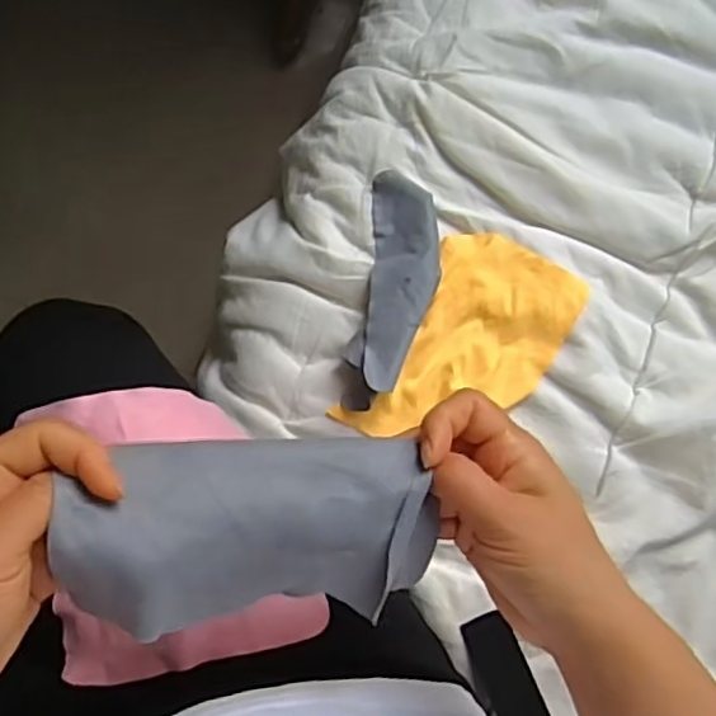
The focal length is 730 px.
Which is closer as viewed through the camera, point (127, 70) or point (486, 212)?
point (486, 212)

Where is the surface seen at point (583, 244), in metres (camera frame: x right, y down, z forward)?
(0.158, -0.080, 0.514)

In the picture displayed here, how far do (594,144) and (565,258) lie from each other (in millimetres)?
83

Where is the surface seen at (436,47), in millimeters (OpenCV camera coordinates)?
(54, -216, 509)

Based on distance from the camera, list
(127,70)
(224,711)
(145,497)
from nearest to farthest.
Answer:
1. (145,497)
2. (224,711)
3. (127,70)

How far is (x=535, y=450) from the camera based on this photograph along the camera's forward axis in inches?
12.76

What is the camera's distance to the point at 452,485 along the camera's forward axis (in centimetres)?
30.9

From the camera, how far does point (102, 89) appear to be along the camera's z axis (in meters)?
1.017

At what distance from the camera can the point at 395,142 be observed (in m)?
0.509

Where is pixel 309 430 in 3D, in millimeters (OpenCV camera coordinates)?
(-34, 50, 501)

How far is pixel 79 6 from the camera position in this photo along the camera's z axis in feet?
3.281

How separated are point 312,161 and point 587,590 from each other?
1.158ft

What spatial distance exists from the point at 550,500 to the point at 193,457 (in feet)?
0.484

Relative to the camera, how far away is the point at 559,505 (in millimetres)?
306

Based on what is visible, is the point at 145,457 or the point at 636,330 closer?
the point at 145,457

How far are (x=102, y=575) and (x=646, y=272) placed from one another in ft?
1.383

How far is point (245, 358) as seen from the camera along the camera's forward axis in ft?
1.703

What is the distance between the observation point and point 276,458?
0.299 meters

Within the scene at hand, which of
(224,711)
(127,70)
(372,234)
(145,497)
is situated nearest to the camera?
(145,497)

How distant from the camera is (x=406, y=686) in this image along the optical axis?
15.30 inches

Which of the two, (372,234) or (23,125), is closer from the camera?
(372,234)

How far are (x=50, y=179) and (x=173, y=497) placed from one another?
2.921 feet

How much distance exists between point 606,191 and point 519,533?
303 mm
